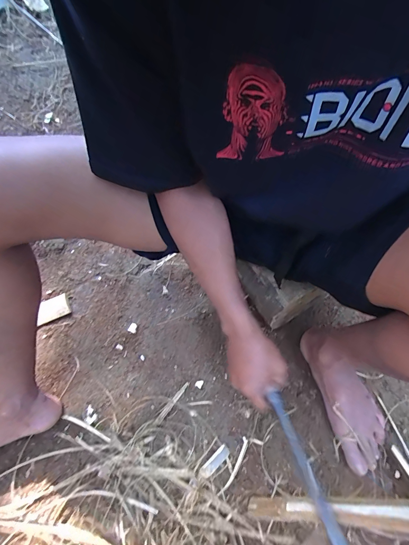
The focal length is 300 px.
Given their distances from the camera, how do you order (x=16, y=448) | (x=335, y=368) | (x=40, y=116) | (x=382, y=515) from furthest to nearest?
1. (x=40, y=116)
2. (x=16, y=448)
3. (x=335, y=368)
4. (x=382, y=515)

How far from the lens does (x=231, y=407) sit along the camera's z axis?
55.8 centimetres

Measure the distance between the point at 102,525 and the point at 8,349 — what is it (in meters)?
0.326

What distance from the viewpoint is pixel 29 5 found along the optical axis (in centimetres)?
97.6

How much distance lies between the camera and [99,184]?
36.3 cm

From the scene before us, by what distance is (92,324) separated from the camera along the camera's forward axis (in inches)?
24.93

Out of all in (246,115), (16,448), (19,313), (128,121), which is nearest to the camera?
(246,115)

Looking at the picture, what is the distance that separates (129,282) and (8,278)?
0.995ft

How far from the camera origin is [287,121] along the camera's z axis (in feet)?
0.752

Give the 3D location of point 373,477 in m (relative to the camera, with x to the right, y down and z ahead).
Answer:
(0.274, 0.332, 0.483)

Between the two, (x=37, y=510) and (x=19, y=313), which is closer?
(x=19, y=313)

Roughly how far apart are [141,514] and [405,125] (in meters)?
0.617

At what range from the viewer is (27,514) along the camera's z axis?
19.37 inches

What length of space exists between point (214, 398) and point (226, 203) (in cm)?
37.5

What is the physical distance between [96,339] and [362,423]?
51.4 centimetres

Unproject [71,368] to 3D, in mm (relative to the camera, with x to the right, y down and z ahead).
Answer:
(-267, 192, 597)

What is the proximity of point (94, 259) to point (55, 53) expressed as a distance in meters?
0.742

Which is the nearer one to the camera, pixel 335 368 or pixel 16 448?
pixel 335 368

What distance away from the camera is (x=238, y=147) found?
0.846 feet

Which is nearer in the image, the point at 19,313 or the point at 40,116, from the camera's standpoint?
the point at 19,313

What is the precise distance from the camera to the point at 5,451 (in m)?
0.533

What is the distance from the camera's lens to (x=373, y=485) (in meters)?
0.478

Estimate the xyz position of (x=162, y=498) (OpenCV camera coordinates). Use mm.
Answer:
(-70, 375, 495)
